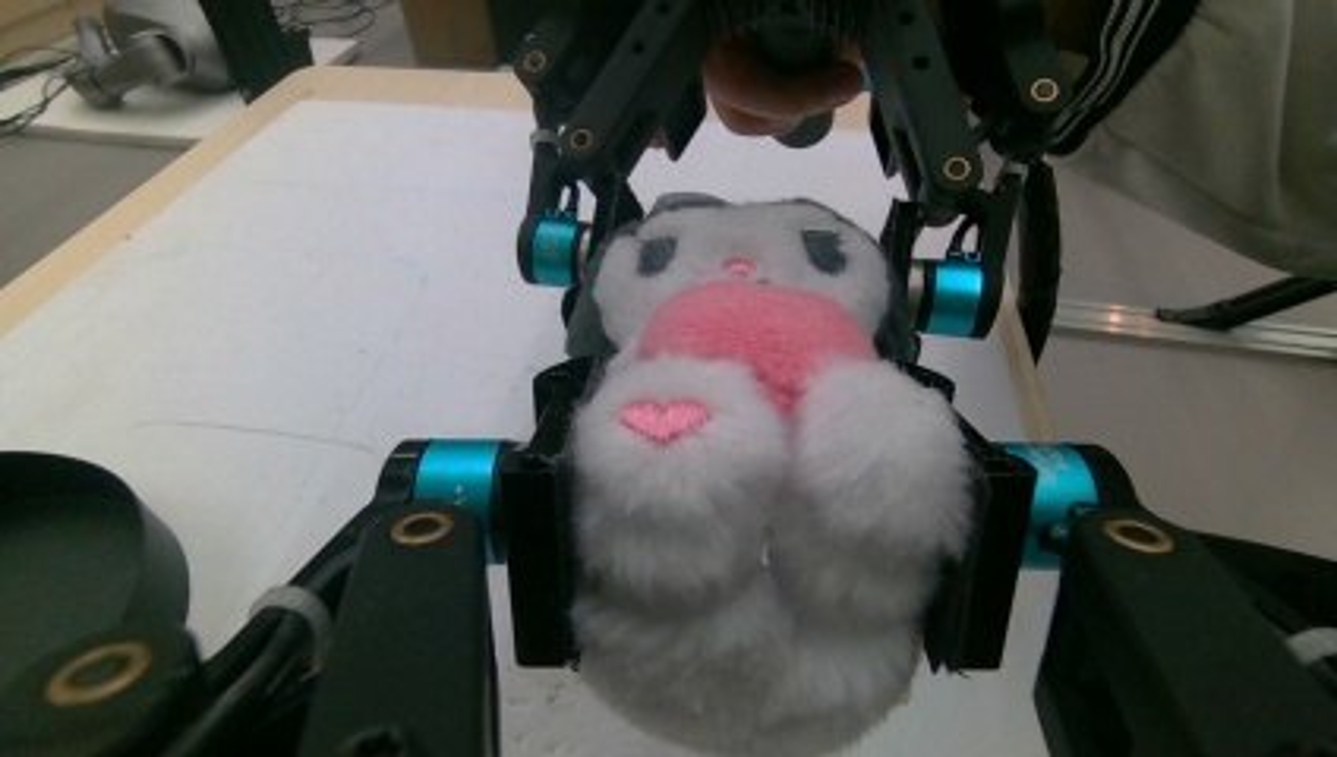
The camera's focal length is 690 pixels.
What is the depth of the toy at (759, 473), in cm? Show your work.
Actual size ≈ 4.2 cm
Edges: (575, 478), (969, 469)
Size in pixels = √((969 − 575)² + (478 − 469)²) = 394 px
Distance from the camera = focal length × actual size ÷ size in pixels = 690 × 4.2 ÷ 394 = 7.4 cm
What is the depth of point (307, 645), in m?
0.064
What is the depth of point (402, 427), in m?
0.304
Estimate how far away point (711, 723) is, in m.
0.073
